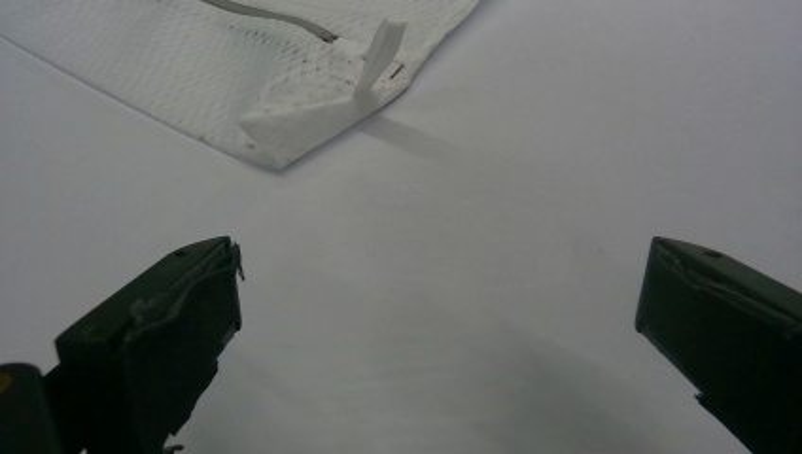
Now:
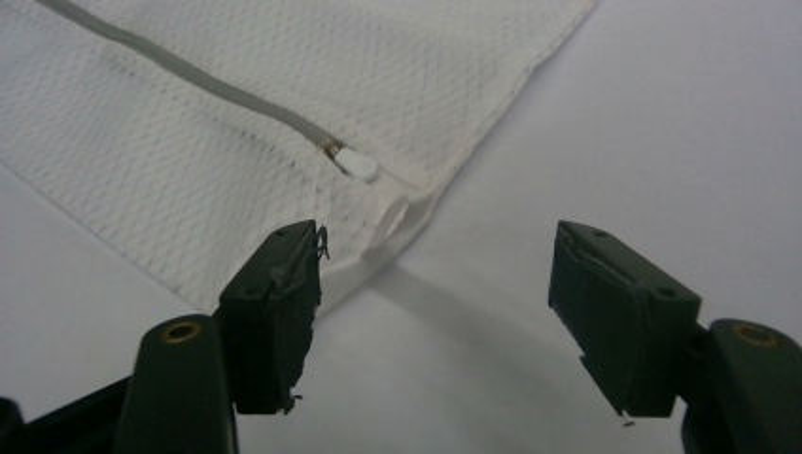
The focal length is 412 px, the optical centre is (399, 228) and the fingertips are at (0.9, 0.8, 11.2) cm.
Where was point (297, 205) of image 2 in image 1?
[301, 76]
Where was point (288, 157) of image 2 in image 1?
[293, 46]
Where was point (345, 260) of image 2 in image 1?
[337, 99]
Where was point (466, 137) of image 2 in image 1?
[439, 27]
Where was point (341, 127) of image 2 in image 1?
[337, 25]
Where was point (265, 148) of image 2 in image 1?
[274, 42]
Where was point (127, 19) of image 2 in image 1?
out of view
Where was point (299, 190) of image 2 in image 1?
[302, 66]
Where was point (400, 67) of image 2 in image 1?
out of view
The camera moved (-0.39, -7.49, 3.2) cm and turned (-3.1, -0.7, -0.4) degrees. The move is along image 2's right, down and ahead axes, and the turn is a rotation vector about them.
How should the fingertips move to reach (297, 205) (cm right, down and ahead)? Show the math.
Match in image 1: (301, 76)
Lens distortion: small
With the camera's turn undone = (301, 76) rotated by (3.1, 0.7, 0.4) degrees = (305, 50)
Disparity in y = 50 − 205 = -155 px
Pixels from centre = 50 − 228 = -178 px
Depth = (focal length × move down − pixels from centre × move ahead) / disparity = (412 × (-7.49) − (-178) × 3.2) / (-155) = (-3085.88 − (-569.6)) / (-155) = -2516.28 / (-155) = 16.2 cm
Right of the camera = (x − centre x) × depth / focal length = (297 − 399) × 16.2 / 412 = -4.0 cm
Down from the camera = (y − centre y) × depth / focal length = (205 − 228) × 16.2 / 412 = -0.9 cm
Offset = (right, down, depth) − fingertips = (-4.0, -0.9, 16.2) − (0.9, 0.8, 11.2) = (-4.9, -1.7, 5.0) cm
If I closed now, would that point be between the fingertips? no
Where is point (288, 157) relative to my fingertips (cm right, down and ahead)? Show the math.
Match in image 1: (293, 46)
Lens distortion: small
With the camera's turn undone = (293, 46) rotated by (3.1, 0.7, 0.4) degrees = (297, 19)
Disparity in y = 19 − 157 = -138 px
Pixels from centre = 19 − 228 = -209 px
Depth = (focal length × move down − pixels from centre × move ahead) / disparity = (412 × (-7.49) − (-209) × 3.2) / (-138) = (-3085.88 − (-668.8)) / (-138) = -2417.08 / (-138) = 17.5 cm
Right of the camera = (x − centre x) × depth / focal length = (288 − 399) × 17.5 / 412 = -4.7 cm
Down from the camera = (y − centre y) × depth / focal length = (157 − 228) × 17.5 / 412 = -3.0 cm
Offset = (right, down, depth) − fingertips = (-4.7, -3.0, 17.5) − (0.9, 0.8, 11.2) = (-5.6, -3.8, 6.3) cm
If I closed now, would that point be between the fingertips? no
